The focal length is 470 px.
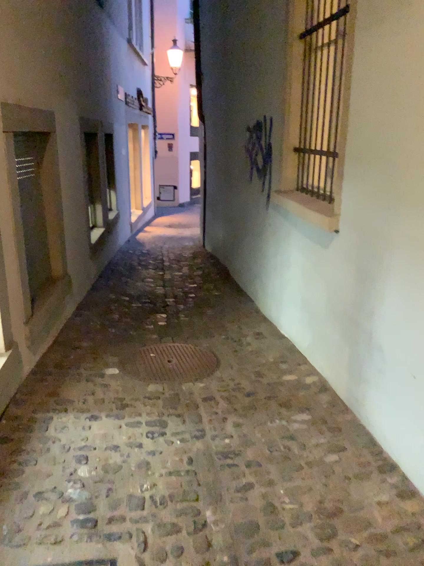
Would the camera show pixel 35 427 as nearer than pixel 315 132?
Yes

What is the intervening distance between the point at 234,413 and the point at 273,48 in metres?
3.00

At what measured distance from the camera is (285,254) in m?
3.78

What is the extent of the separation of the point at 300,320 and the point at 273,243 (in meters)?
0.90

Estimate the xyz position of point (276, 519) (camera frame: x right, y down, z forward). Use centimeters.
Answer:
(25, 94, 183)

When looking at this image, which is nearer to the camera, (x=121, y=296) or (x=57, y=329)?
(x=57, y=329)

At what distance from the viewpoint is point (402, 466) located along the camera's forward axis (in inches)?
80.7

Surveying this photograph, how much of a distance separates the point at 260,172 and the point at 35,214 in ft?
7.00

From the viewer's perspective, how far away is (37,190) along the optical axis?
11.0ft

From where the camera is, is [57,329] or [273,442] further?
[57,329]

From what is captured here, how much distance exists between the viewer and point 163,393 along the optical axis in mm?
2852

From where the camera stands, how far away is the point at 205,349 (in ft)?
11.7

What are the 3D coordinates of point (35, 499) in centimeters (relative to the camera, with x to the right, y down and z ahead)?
(-71, 90, 191)

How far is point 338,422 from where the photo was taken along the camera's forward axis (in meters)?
2.46

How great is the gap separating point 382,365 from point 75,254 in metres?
2.91

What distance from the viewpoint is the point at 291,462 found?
217 centimetres

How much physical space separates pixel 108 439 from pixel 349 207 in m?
1.74

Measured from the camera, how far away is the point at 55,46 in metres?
3.69

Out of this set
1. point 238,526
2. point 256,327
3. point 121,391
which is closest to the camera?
point 238,526

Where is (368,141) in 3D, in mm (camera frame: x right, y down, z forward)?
(762, -653, 2270)

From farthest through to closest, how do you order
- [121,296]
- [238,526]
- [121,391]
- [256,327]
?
[121,296], [256,327], [121,391], [238,526]

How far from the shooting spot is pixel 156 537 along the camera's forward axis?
173cm

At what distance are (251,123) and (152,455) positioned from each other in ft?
10.9
